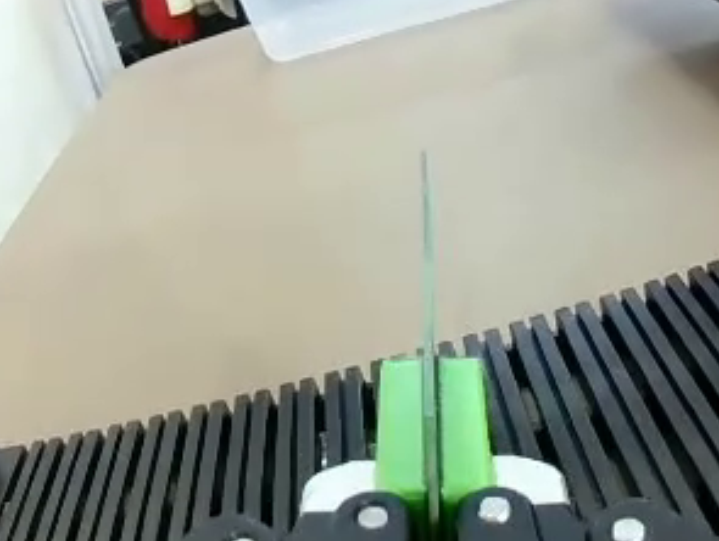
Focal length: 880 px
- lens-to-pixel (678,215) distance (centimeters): 35.2
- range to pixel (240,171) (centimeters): 54.8
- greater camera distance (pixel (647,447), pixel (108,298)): pixel (108,298)
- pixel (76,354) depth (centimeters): 39.4
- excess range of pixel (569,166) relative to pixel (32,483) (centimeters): 13.9
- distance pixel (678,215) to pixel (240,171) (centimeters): 29.0
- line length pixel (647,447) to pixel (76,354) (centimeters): 26.9
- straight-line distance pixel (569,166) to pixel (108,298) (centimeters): 24.1
